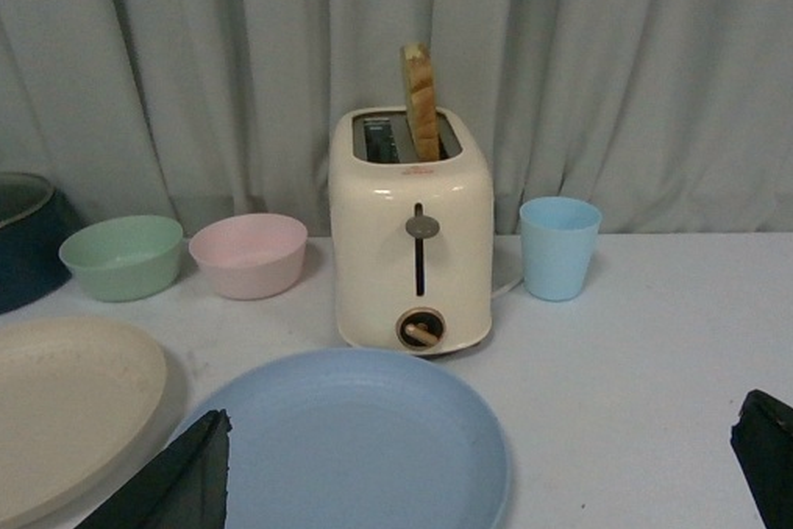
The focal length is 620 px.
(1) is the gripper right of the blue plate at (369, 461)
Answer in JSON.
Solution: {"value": true}
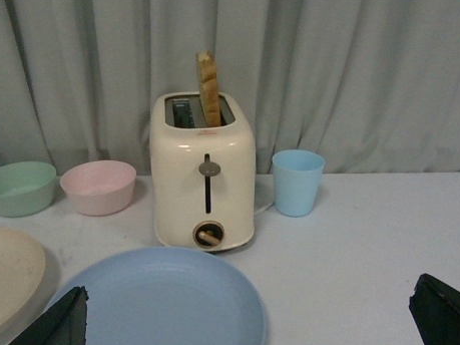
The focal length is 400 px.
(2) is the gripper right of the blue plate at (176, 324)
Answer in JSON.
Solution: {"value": true}
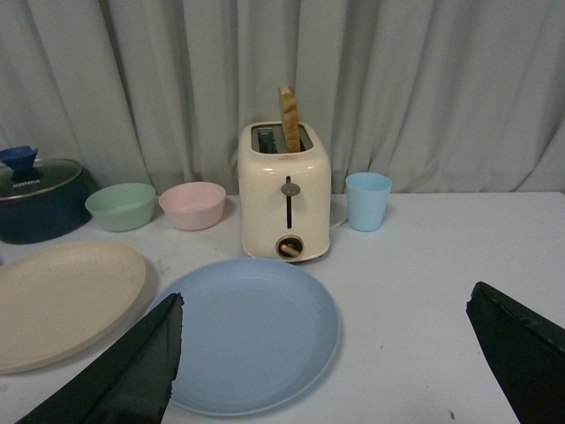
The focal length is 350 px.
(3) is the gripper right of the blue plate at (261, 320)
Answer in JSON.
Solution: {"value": true}
